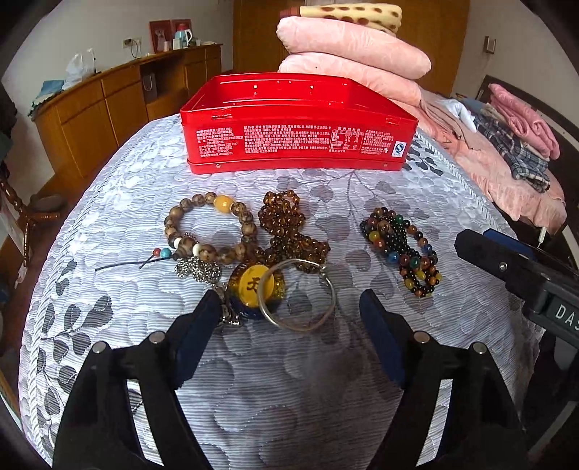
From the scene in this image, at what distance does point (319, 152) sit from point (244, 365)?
0.193 metres

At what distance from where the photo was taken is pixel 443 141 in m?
0.626

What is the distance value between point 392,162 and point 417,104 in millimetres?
834

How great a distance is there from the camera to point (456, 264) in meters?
0.153

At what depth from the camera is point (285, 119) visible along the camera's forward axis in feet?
0.578

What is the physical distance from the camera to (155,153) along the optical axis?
0.236m

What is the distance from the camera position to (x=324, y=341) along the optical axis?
114 mm

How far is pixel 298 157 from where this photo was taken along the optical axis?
0.686 ft

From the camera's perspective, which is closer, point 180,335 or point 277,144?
point 180,335

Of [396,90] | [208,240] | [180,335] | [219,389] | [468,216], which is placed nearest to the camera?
[180,335]

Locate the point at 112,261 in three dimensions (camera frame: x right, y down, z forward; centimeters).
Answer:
(-14.1, 1.9, 13.2)

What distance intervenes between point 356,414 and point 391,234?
0.412ft

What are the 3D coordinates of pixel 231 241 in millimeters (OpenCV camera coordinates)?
(-42, 3, 155)

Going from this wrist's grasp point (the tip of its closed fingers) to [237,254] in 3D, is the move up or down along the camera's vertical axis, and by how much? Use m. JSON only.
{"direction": "up", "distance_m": 0.024}

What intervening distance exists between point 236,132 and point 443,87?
3728mm

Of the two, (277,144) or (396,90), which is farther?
(396,90)

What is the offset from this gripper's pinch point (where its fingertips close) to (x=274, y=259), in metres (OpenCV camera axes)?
(-0.010, -0.021, 0.010)

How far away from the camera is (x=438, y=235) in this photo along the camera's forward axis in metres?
0.173

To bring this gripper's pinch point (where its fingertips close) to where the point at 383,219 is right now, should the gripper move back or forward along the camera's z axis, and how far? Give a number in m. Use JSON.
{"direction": "forward", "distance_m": 0.035}

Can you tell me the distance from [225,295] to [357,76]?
0.951 meters

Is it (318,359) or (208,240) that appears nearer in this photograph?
(318,359)

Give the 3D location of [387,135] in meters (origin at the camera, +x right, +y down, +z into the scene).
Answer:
(0.100, -0.106, 0.199)

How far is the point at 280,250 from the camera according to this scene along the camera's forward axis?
145 mm

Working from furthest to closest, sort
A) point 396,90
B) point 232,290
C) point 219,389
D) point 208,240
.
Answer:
point 396,90, point 208,240, point 232,290, point 219,389

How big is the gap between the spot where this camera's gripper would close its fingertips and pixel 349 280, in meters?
0.041

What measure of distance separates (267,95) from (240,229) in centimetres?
30.5

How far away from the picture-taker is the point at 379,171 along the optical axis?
233 mm
